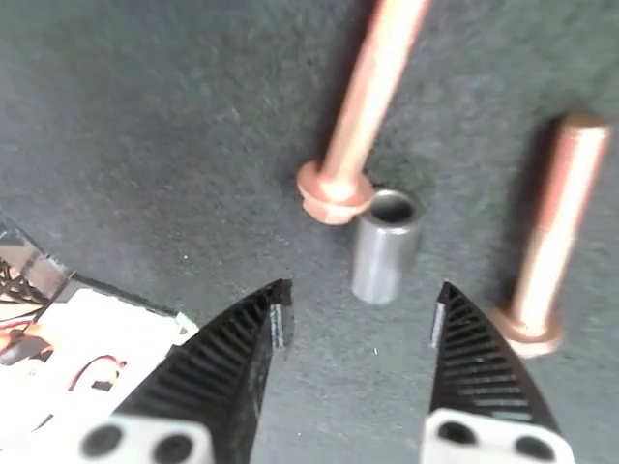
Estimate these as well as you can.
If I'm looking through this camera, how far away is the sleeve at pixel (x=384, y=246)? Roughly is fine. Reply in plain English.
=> The distance between the lens and the sleeve at pixel (x=384, y=246) is 14 centimeters.
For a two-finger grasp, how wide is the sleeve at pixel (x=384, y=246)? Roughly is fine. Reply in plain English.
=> The real-world width of the sleeve at pixel (x=384, y=246) is close to 2 centimeters.
